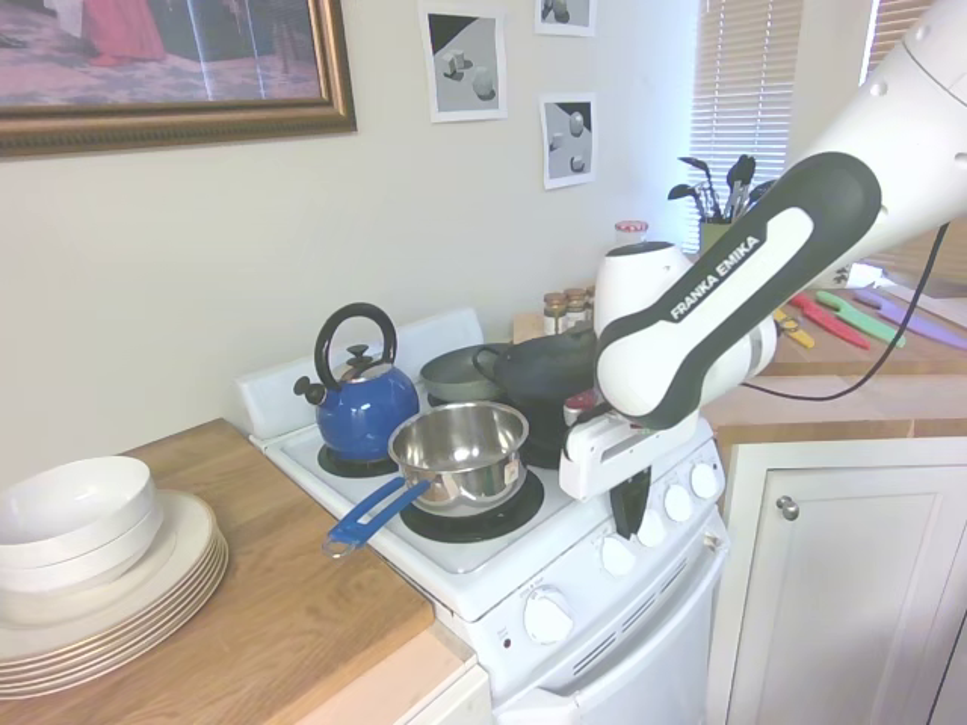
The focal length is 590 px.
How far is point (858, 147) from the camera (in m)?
0.35
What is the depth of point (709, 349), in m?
0.43
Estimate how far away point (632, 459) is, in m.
0.65
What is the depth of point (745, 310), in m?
0.40
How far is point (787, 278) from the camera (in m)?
0.38
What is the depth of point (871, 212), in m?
0.35
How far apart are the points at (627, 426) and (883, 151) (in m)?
0.35
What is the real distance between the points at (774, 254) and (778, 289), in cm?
2.3
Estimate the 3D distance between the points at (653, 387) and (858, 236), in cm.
16.9
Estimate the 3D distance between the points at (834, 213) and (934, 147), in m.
0.06
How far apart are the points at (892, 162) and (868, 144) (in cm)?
1.8
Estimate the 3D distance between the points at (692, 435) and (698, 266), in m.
0.34
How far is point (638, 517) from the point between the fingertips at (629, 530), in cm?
2.7
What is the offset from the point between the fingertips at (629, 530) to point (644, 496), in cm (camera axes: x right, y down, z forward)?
1.3, -4.7, -2.1
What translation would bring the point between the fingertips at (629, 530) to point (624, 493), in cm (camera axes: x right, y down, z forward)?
-1.6, -5.5, -4.3
